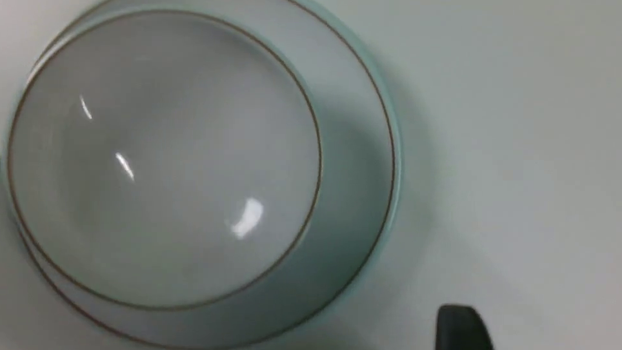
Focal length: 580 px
- sensor-to-spot at (244,211) distance: 287 millimeters
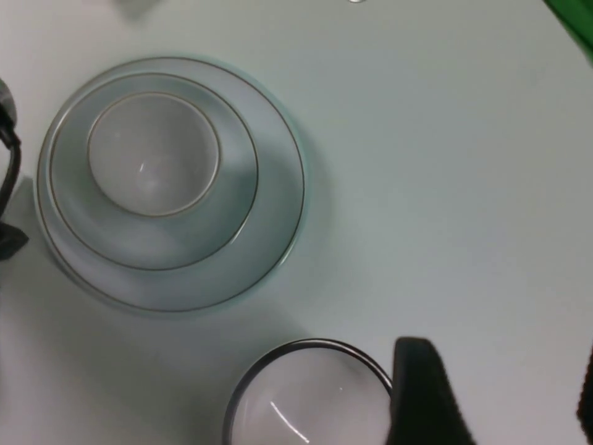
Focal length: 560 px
- sensor-to-spot at (322,99) distance: 429 millimeters
